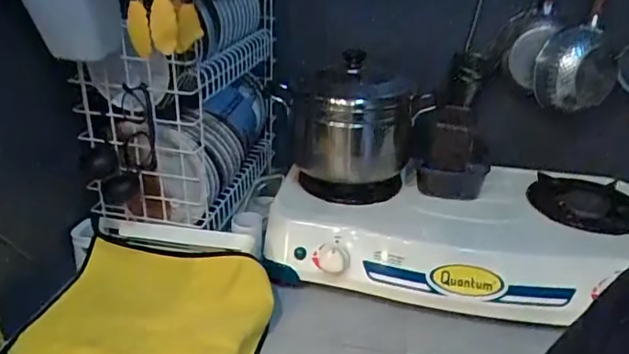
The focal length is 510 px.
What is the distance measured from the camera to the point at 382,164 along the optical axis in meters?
0.977

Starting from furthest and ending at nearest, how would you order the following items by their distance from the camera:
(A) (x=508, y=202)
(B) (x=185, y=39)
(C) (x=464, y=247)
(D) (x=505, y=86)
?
(D) (x=505, y=86) > (A) (x=508, y=202) > (C) (x=464, y=247) > (B) (x=185, y=39)

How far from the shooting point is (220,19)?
0.919 m

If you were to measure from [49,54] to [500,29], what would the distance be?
0.879m

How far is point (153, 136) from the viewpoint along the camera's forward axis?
0.834 metres

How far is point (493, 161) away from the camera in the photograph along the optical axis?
1096mm

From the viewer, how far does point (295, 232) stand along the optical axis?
2.928ft

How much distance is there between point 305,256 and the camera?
0.891m

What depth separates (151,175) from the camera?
0.872m

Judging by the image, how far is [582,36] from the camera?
3.354 ft

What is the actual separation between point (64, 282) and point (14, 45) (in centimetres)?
38.3

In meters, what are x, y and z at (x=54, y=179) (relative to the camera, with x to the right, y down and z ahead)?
(-0.448, 0.004, 0.885)

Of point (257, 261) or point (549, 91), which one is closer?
point (257, 261)

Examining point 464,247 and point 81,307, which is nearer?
point 81,307

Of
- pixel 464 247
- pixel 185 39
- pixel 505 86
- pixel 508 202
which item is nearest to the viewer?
pixel 185 39

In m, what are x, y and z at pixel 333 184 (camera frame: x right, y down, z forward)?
(0.036, 0.015, 0.976)

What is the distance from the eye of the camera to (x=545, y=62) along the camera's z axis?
3.418 ft

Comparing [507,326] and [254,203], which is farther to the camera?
[254,203]

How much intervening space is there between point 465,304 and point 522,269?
109 millimetres

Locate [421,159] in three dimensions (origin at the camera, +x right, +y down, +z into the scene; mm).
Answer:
(211, -35, 1014)

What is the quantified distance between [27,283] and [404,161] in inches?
27.07

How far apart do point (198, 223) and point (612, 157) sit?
885 mm

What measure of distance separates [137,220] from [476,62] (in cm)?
76.3
